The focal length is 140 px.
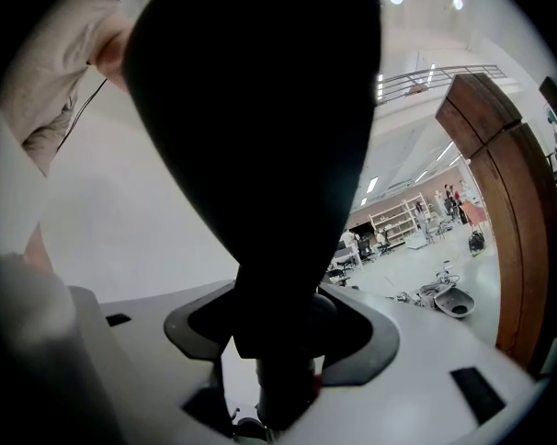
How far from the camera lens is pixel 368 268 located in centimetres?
413.8

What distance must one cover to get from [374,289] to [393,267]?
4.456ft

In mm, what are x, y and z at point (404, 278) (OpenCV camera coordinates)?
(2749, 1262, 2295)

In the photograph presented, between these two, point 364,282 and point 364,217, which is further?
point 364,217

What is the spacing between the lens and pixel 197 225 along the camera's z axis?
894mm

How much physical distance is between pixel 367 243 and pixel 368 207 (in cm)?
169.2

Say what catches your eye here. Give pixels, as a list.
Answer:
- wide black nozzle (256, 140)

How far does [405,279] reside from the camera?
7.244ft

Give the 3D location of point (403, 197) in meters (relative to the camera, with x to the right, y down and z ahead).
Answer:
(5.641, -1.089, 4.933)

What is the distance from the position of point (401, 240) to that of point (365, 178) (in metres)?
3.597

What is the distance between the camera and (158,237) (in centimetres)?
62.5

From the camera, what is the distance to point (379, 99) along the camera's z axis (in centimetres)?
182.0

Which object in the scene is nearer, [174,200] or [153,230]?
[153,230]

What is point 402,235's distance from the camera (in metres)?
4.856

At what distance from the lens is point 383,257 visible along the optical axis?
449.8 cm

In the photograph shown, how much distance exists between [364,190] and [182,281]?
211.52 inches

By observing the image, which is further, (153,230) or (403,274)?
(403,274)

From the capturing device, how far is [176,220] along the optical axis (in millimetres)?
761
